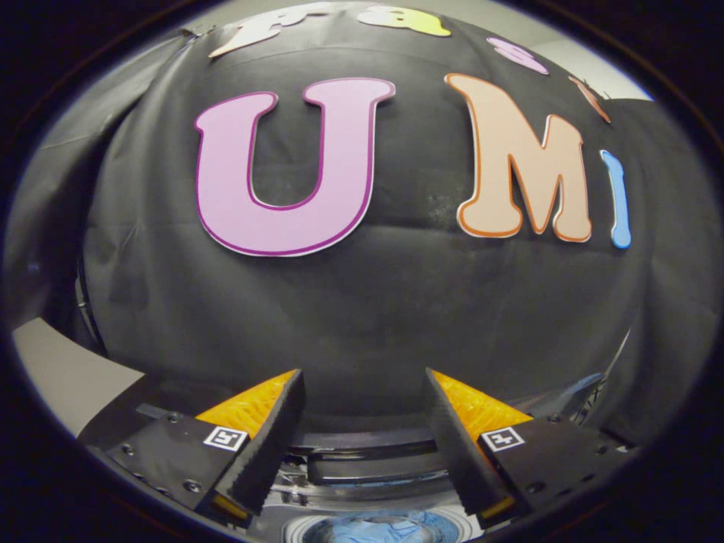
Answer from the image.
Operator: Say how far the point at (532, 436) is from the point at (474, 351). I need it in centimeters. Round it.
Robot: About 33 centimeters
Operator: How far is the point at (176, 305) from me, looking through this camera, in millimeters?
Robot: About 347 millimeters
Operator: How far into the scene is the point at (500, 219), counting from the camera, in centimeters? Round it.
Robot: About 28 centimeters
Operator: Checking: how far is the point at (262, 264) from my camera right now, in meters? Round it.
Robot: About 0.33 meters
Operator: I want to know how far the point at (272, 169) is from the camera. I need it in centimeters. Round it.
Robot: About 29 centimeters
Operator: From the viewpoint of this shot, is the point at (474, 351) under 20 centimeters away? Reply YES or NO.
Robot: NO
